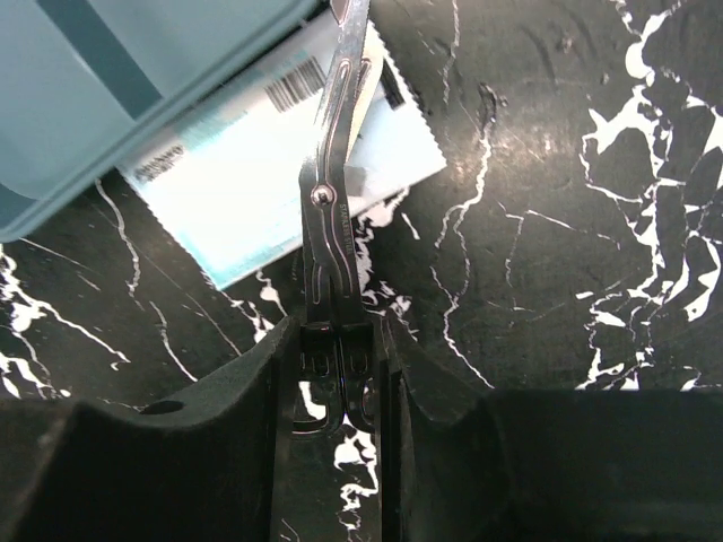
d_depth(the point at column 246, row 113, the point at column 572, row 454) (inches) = 4.5
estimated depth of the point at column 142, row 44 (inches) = 5.4
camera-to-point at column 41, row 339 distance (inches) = 7.9
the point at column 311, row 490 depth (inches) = 9.4
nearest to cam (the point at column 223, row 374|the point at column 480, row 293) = point at column 223, row 374
